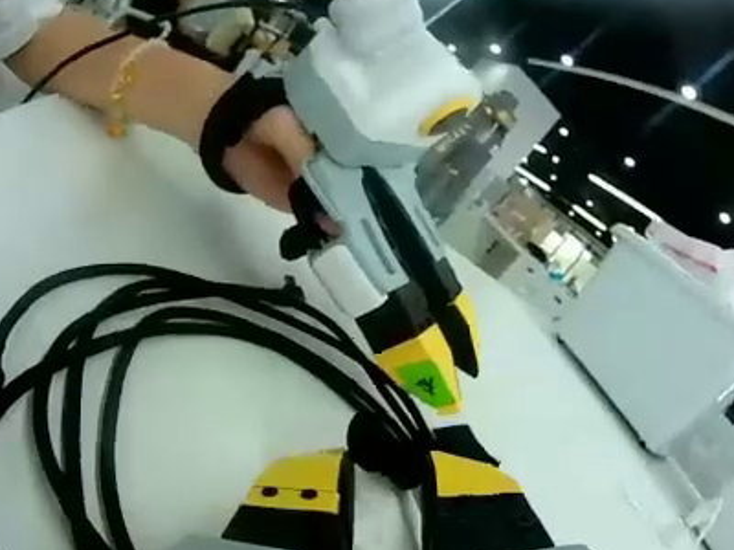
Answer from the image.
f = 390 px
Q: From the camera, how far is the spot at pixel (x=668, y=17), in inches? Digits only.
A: 68.6
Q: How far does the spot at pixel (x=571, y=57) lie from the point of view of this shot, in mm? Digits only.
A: 3410
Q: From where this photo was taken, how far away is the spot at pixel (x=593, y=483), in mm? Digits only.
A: 269
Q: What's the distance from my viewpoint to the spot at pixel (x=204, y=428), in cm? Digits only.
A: 11.6
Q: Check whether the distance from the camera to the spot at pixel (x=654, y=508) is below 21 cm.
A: No.
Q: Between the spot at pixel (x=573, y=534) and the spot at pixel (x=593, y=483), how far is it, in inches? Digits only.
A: 4.4
